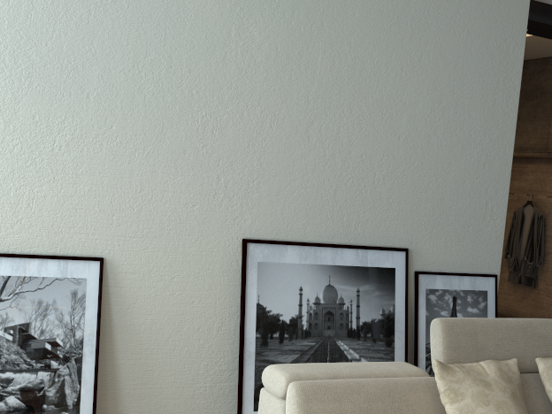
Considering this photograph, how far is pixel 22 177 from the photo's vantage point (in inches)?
166

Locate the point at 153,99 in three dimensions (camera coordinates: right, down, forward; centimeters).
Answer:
(-69, -60, 446)

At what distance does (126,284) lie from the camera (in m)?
4.48

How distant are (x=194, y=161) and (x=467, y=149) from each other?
1.96m

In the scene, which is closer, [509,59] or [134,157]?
[134,157]

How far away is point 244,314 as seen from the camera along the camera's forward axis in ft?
15.3

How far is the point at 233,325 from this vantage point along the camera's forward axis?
4.76m

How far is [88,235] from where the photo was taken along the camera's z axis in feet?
14.3

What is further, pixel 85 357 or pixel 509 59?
pixel 509 59

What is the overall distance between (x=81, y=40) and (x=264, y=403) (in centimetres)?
218

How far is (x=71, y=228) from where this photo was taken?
4336mm

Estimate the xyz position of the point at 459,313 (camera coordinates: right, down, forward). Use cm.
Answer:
(127, 74, 535)

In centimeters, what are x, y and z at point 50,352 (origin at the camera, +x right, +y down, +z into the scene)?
(-119, 77, 424)

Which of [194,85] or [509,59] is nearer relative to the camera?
[194,85]

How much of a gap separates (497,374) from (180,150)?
2160 mm

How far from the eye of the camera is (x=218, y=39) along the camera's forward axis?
181 inches

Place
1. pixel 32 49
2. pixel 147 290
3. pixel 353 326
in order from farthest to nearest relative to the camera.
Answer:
pixel 353 326
pixel 147 290
pixel 32 49

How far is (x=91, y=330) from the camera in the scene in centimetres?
433

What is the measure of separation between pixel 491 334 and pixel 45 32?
2756 millimetres

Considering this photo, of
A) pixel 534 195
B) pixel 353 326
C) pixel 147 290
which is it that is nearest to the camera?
pixel 147 290

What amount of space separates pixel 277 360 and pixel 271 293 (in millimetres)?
407

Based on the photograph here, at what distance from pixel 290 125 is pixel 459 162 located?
1299 mm

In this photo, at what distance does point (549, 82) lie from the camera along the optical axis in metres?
7.72
